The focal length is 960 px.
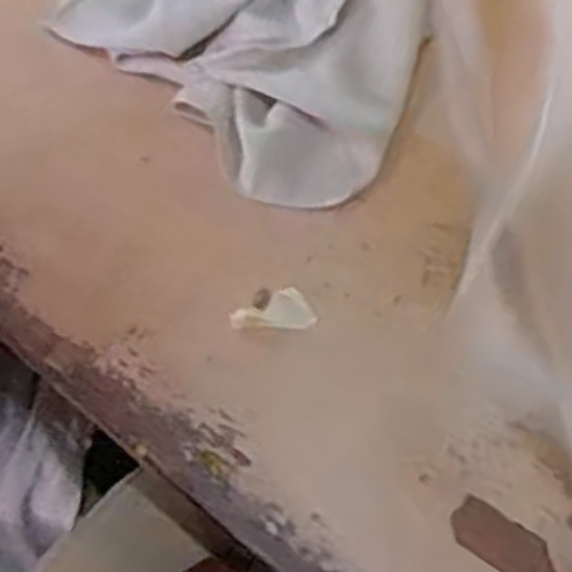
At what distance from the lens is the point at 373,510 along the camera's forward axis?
0.440 meters

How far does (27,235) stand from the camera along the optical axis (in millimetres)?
492

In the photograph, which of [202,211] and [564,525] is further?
[202,211]

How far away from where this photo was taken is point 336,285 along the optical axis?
0.489 m

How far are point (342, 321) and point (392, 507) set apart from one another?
0.305 ft

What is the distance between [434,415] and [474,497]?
0.041 meters

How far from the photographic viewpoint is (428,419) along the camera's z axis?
46.0cm

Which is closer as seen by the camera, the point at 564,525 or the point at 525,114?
the point at 525,114

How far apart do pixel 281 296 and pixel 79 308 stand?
0.330 feet

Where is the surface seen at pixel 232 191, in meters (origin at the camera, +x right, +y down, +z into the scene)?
(-0.028, -0.050, 0.511)

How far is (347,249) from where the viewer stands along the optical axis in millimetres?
499

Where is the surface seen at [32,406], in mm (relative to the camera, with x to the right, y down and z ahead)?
(-261, 124, 979)

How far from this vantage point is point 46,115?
0.519 meters

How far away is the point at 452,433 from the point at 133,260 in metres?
0.179

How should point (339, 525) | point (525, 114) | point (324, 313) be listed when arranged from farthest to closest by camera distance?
point (324, 313) → point (339, 525) → point (525, 114)

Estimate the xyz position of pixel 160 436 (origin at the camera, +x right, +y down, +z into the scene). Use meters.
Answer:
(-0.058, 0.070, 0.445)

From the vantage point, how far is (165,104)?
524 mm

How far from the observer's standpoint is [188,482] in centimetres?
43.9

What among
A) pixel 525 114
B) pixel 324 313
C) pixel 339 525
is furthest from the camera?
pixel 324 313

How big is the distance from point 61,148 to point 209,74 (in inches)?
3.56

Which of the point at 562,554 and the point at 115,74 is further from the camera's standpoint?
the point at 115,74

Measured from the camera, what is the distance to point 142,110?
0.524 metres

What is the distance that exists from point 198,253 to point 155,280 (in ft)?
0.087
